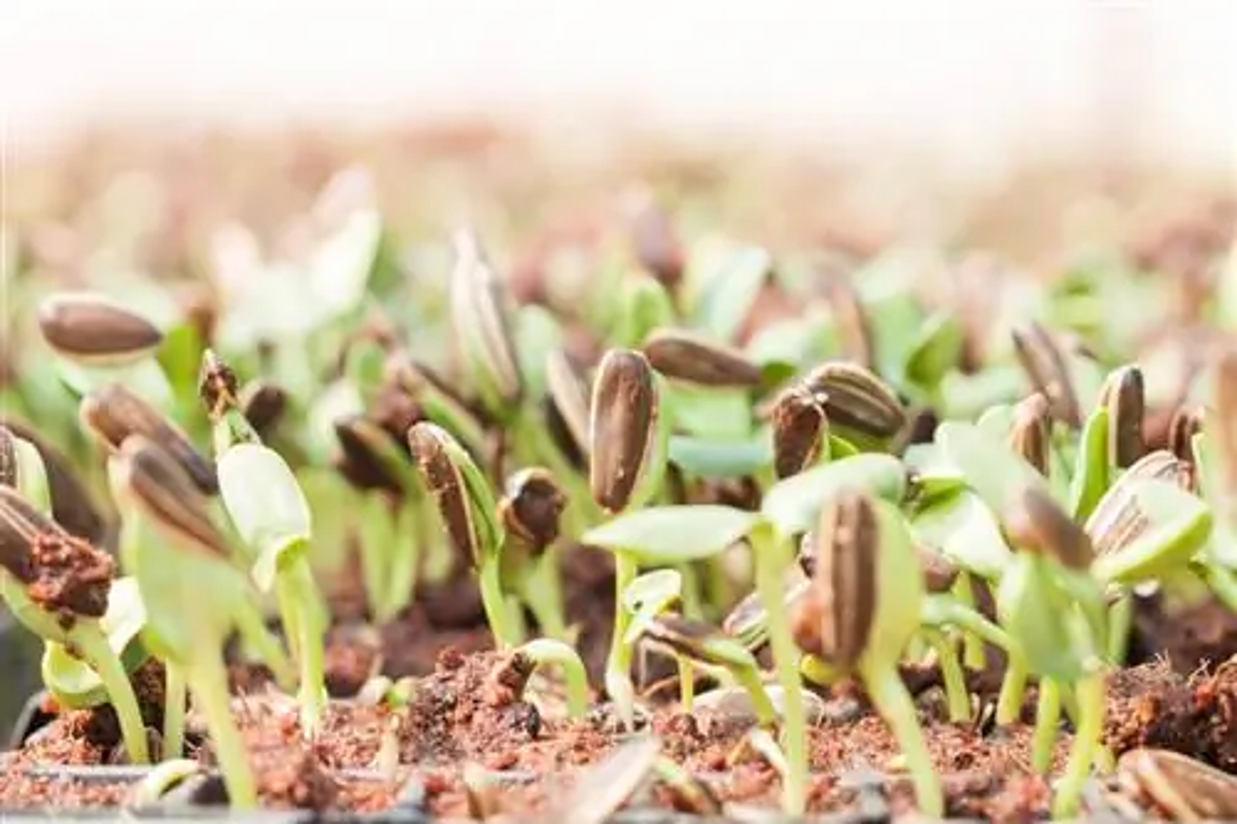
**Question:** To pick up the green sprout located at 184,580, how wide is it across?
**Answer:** 0.3 inches

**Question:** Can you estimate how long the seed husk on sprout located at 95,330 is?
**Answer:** 0.5 inches

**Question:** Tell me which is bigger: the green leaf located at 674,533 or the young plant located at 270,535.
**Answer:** the young plant

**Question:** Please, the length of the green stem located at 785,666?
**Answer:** 1.0 inches

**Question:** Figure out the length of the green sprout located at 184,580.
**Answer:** 1.3 inches

